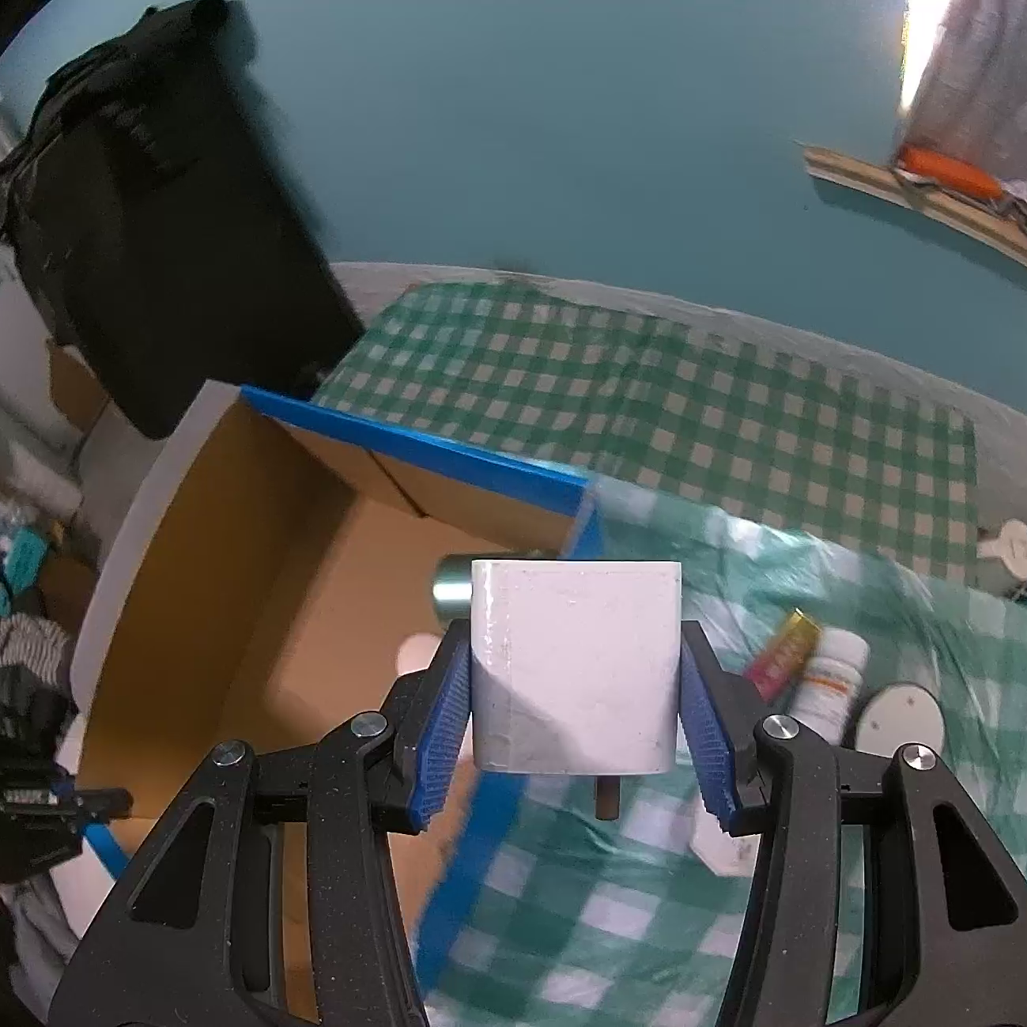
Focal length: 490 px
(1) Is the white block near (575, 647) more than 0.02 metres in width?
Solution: yes
